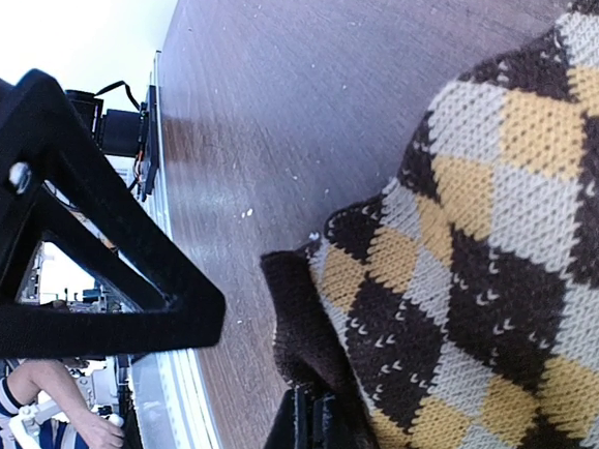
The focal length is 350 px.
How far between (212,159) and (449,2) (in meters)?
0.161

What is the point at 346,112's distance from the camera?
0.100m

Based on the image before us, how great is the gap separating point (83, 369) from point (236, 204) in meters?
0.940

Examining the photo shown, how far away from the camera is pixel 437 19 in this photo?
0.071 metres

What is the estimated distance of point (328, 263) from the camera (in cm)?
8.4

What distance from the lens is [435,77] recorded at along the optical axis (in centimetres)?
7.2

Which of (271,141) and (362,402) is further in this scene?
(271,141)

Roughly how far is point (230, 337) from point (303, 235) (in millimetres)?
83

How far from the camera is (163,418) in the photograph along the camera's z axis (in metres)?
0.320

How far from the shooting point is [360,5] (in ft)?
0.310

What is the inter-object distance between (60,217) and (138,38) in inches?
21.88

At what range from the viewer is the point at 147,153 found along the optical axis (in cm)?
38.6

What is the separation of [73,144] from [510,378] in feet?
0.327

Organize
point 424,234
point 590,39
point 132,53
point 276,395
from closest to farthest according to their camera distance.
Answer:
point 590,39 → point 424,234 → point 276,395 → point 132,53

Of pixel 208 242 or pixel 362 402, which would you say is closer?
pixel 362 402

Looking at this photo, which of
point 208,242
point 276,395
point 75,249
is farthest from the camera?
point 208,242

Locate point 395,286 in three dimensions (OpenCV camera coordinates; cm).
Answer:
(2.0, 1.3, 7.2)

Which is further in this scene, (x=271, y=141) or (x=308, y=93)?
(x=271, y=141)

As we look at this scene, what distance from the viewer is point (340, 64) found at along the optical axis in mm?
102

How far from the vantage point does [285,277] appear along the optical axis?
3.58 inches

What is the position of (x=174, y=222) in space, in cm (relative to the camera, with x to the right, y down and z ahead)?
(-10.4, -0.1, 27.9)

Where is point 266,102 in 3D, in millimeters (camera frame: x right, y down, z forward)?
(-14, -52, 145)

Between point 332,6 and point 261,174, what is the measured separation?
2.87 inches
